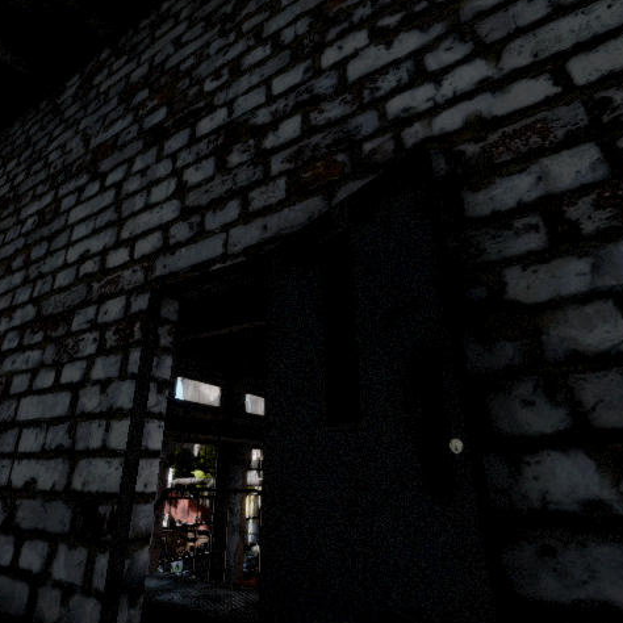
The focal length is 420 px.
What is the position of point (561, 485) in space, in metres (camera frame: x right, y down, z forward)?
(0.87, 0.60, 1.58)

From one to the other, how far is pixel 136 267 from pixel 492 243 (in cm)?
268

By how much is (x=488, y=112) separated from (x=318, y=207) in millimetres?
1021

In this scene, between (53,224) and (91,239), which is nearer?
(91,239)

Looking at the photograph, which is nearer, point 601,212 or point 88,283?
point 601,212

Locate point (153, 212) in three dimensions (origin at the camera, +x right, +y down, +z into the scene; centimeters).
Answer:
(-137, -87, 349)

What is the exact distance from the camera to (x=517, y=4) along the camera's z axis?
2263 millimetres

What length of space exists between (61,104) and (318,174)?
519cm

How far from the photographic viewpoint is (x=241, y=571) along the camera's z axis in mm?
17396

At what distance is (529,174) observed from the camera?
1958mm

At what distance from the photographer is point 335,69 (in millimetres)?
2857

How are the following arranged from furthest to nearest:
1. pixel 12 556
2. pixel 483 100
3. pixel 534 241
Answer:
pixel 12 556
pixel 483 100
pixel 534 241

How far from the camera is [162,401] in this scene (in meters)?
3.09

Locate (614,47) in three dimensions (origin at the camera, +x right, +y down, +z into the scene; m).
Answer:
(1.37, -1.21, 1.93)

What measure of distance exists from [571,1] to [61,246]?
4540 mm

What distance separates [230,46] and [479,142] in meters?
2.75

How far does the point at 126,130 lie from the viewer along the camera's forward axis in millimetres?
4266

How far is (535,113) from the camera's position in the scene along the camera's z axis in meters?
2.03

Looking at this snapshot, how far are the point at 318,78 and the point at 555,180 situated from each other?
5.96ft

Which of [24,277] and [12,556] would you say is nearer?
[12,556]

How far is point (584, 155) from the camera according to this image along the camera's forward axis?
73.3 inches

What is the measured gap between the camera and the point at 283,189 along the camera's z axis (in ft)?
9.03

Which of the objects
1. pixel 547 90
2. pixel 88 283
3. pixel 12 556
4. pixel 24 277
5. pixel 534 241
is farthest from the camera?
pixel 24 277
